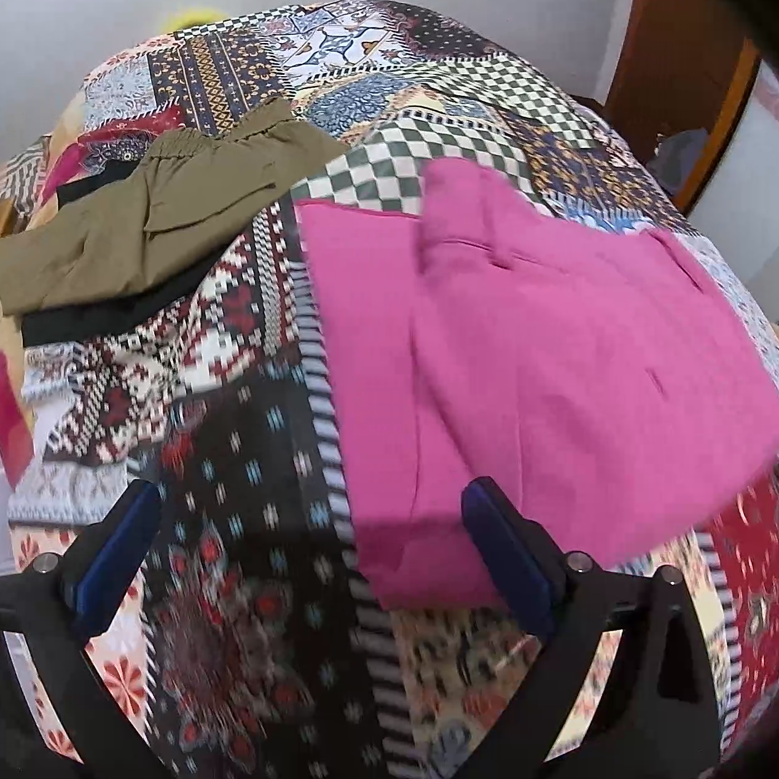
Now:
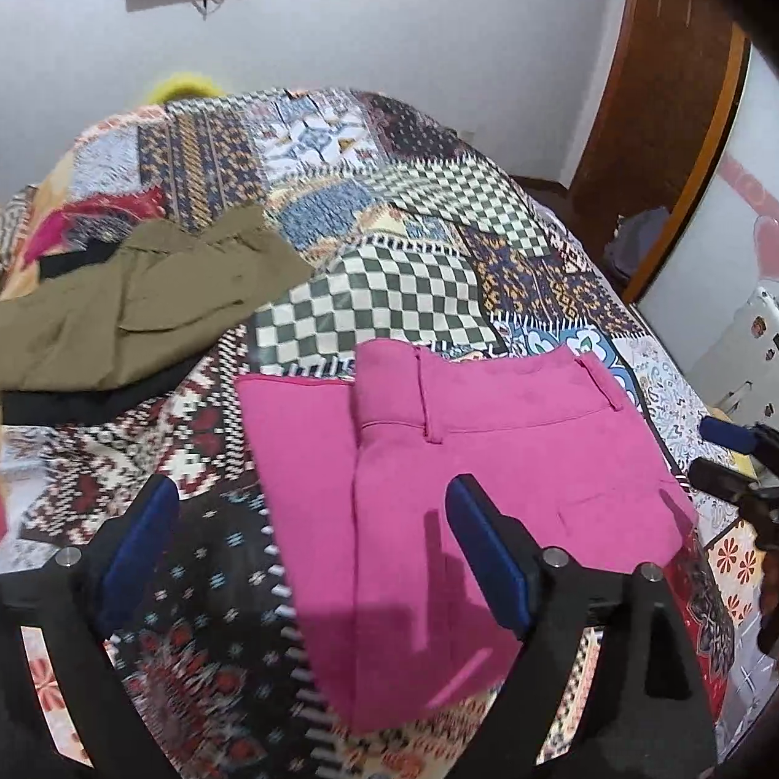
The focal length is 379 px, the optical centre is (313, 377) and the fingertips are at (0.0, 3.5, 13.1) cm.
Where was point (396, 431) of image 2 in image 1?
[466, 251]
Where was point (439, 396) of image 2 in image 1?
[507, 229]
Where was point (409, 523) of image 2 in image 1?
[479, 354]
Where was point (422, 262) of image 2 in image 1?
[465, 135]
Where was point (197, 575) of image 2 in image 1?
[230, 469]
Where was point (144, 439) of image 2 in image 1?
[175, 338]
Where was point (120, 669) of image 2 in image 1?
[146, 602]
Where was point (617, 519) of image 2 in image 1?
[717, 396]
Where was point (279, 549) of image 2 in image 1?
[334, 397]
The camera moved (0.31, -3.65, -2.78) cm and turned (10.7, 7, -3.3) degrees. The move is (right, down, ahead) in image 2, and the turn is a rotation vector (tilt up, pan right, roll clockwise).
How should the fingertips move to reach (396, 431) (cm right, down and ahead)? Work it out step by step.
In image 1: (466, 251)
Lens distortion: too large to triangulate
Depth by eye ~ 16.4 cm
Right of the camera = (x - centre x) * depth / focal length = (396 - 313) * 16.4 / 379 = 3.6 cm
Down from the camera = (y - centre y) * depth / focal length = (431 - 377) * 16.4 / 379 = 2.3 cm
From the fingertips = (right, down, depth) - fingertips = (3.6, 2.3, 16.4) - (0.0, 3.5, 13.1) = (3.6, -1.2, 3.3) cm
Would closing now pinch that exact spot? no
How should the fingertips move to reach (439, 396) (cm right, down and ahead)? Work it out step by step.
In image 1: (507, 229)
Lens distortion: too large to triangulate
Depth by eye ~ 17.5 cm
Right of the camera ~ 6.1 cm
Down from the camera ~ 0.9 cm
From the fingertips = (right, down, depth) - fingertips = (6.1, 0.9, 17.5) - (0.0, 3.5, 13.1) = (6.1, -2.6, 4.4) cm
Would closing now pinch that exact spot? no
